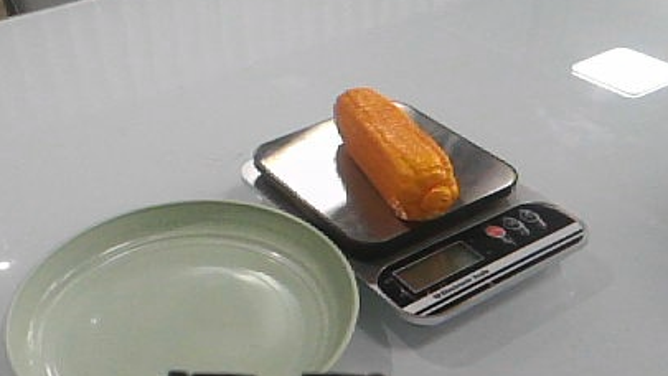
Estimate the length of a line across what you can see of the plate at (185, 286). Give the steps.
True span ~ 19.3 cm
Edge pixels: (8, 347), (353, 282)
Apparent span = sqrt((353 - 8)**2 + (347 - 282)**2) = 351 px
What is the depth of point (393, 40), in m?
0.79
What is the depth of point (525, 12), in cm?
82.8
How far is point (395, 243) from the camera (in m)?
0.48
